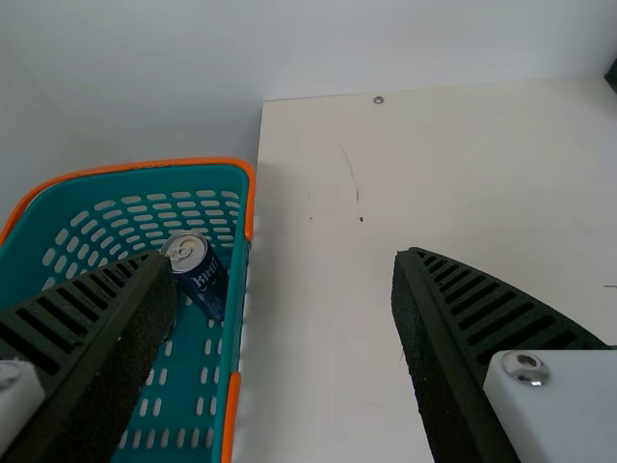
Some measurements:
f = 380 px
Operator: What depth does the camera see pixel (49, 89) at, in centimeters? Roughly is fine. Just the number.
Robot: 53
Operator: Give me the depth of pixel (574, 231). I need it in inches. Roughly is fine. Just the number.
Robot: 16
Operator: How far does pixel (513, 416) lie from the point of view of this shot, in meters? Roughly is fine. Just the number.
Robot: 0.06
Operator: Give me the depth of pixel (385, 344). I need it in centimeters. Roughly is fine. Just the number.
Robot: 35
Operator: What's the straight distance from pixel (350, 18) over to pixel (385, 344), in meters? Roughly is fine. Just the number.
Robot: 0.39
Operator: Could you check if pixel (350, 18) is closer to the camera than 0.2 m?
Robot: No.
